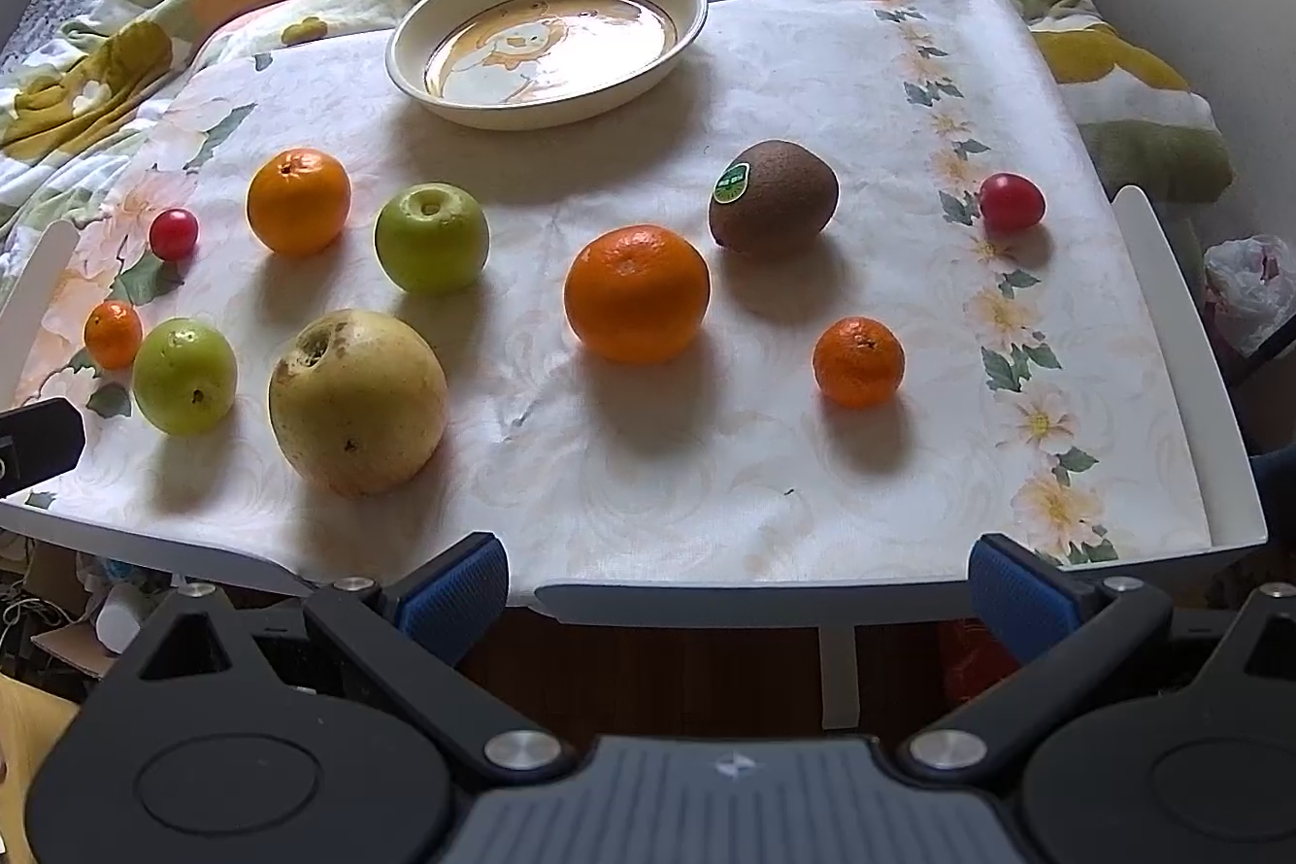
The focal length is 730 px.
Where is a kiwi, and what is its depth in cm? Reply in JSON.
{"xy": [773, 199], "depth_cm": 29.1}
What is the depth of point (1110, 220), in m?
0.32
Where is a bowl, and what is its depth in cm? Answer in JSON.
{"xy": [557, 37], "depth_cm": 40.5}
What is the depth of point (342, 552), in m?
0.24
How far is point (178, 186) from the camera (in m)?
0.35
